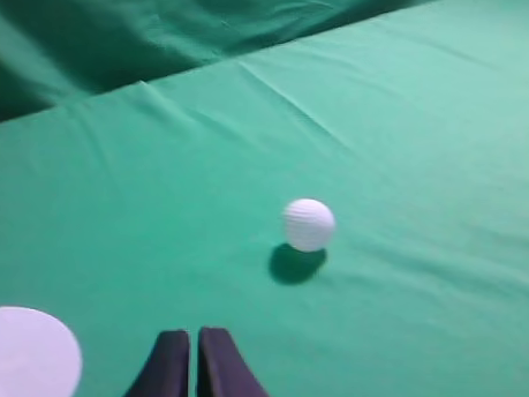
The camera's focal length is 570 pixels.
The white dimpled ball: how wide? 3.6 cm.
